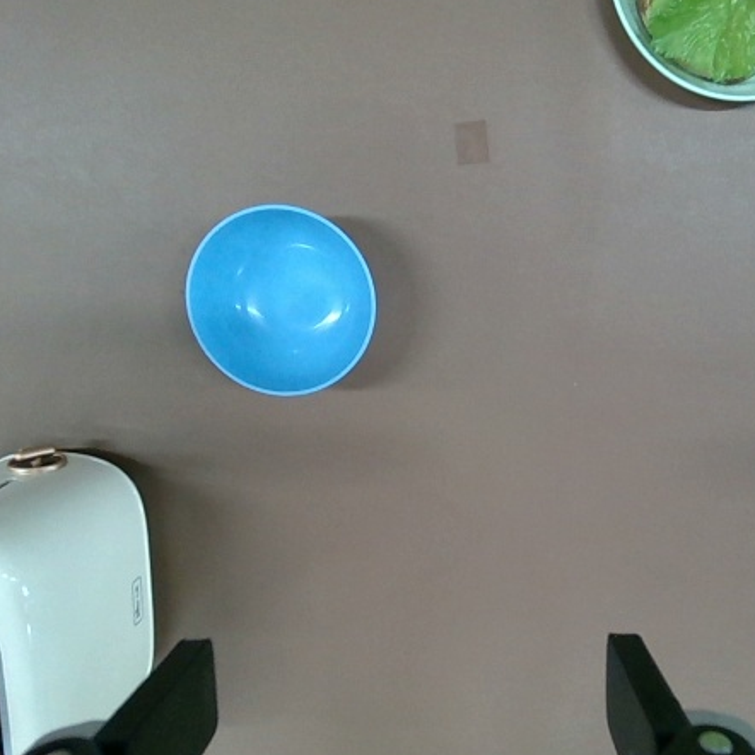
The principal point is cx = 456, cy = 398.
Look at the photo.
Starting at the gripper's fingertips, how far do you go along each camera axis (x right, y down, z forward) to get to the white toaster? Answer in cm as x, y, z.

(-26.8, 4.7, 26.2)

